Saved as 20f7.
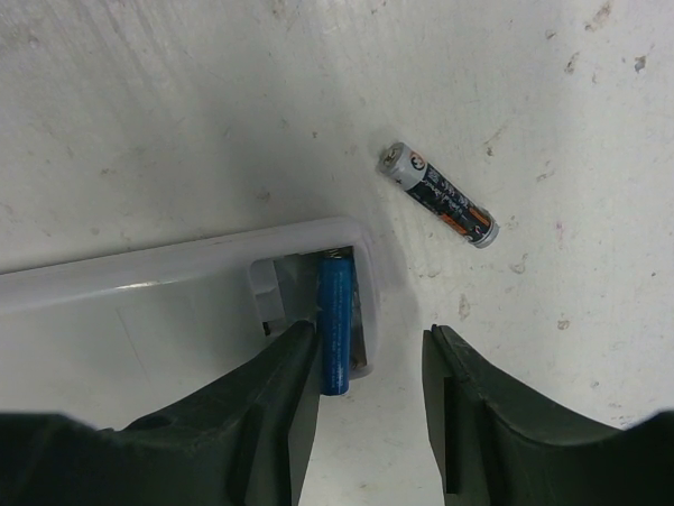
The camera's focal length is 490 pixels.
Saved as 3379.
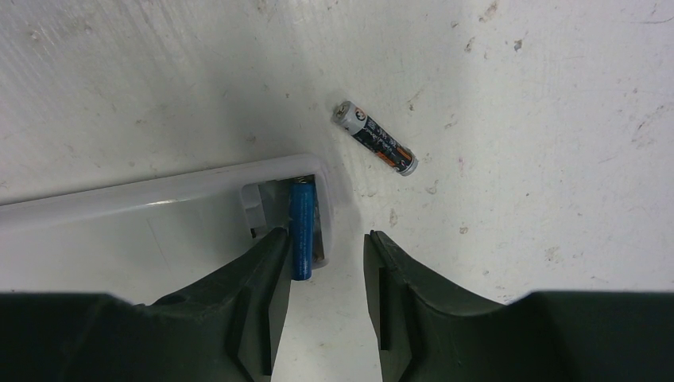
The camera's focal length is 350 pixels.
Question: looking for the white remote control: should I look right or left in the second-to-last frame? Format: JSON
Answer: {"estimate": "left"}

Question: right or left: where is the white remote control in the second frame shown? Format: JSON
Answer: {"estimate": "left"}

